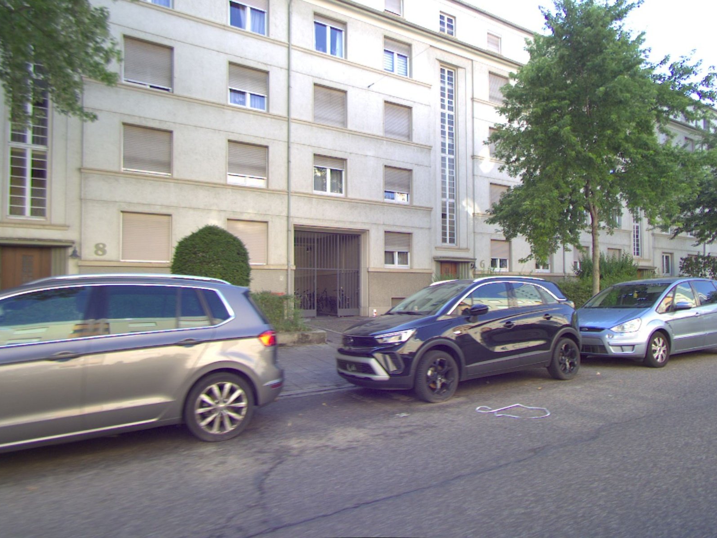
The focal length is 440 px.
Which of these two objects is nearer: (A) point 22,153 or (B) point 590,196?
(B) point 590,196

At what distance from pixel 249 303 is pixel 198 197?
43.9 feet

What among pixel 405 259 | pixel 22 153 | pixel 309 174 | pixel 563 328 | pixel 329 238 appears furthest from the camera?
pixel 329 238

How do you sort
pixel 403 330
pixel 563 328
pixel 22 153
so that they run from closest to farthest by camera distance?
pixel 403 330
pixel 563 328
pixel 22 153

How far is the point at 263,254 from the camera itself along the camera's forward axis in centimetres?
1813

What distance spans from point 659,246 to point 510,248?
1602cm

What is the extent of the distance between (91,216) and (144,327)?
1336cm

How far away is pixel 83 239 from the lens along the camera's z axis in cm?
1513

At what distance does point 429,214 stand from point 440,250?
1.86 meters

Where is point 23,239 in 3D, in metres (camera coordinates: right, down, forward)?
(-10.51, -0.88, 14.34)

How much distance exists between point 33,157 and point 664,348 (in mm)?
19655

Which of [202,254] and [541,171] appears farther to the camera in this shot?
[541,171]

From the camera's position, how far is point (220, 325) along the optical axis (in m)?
4.44

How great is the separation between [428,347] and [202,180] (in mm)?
13816

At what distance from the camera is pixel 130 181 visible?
51.9 feet

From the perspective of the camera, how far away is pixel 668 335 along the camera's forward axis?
8021 mm

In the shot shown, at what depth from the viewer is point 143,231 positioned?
16.1 meters

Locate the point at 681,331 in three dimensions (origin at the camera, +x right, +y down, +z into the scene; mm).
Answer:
(6147, 1139, 8129)

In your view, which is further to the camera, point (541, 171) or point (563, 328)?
point (541, 171)

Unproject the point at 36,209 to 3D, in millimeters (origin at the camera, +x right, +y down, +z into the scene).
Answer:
(-11466, -2038, 16265)

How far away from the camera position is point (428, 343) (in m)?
5.69

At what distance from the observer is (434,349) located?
5.61 meters

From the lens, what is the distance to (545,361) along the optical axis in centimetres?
672
